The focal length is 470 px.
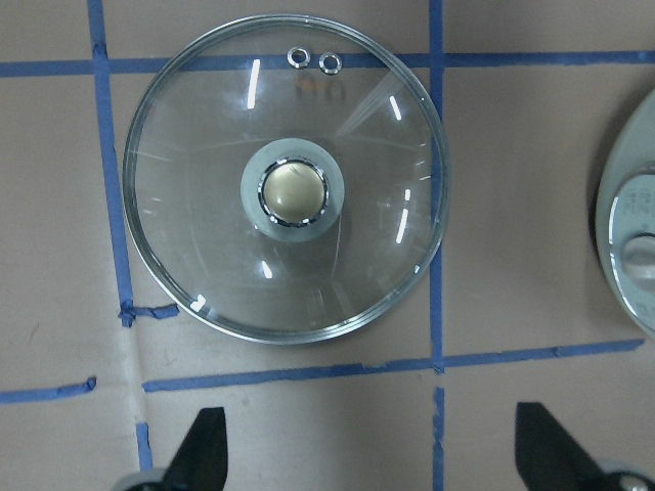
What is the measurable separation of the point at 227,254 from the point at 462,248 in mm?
182

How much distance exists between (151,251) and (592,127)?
0.35m

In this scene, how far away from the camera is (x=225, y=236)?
35.3 centimetres

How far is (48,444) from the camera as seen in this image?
14.28 inches

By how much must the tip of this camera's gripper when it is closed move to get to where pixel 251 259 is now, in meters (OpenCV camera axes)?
(-0.073, -0.047, 0.198)

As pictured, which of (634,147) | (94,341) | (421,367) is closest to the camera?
(634,147)

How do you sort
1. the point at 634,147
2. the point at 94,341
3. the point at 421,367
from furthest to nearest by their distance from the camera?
1. the point at 421,367
2. the point at 94,341
3. the point at 634,147

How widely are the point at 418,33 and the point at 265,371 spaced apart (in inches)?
11.05

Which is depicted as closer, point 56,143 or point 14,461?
point 56,143

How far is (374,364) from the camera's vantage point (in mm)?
382

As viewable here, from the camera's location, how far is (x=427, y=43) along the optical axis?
1.138ft

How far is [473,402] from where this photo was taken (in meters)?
0.40

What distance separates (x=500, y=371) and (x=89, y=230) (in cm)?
34.1

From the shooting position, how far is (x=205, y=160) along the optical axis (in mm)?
343

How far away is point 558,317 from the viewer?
1.289ft

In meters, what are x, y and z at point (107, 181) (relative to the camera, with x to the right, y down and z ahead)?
(-0.160, -0.045, 0.338)

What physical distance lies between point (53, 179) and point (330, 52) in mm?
215

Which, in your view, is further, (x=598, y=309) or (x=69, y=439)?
(x=598, y=309)

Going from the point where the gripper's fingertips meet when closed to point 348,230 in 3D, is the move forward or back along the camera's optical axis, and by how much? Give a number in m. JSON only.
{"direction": "forward", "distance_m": 0.202}

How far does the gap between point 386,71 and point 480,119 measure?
0.266ft

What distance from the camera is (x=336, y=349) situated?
37.7 centimetres

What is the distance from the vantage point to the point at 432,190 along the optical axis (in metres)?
0.36

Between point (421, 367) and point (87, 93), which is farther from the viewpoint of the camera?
point (421, 367)

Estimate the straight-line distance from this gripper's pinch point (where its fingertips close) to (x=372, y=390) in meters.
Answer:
0.23

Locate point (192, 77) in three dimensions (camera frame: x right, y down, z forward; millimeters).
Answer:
(-98, -118, 333)

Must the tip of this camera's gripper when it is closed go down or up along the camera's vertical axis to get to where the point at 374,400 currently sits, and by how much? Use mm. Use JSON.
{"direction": "down", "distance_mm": 69}

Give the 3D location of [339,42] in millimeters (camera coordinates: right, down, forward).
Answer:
(5, -145, 338)
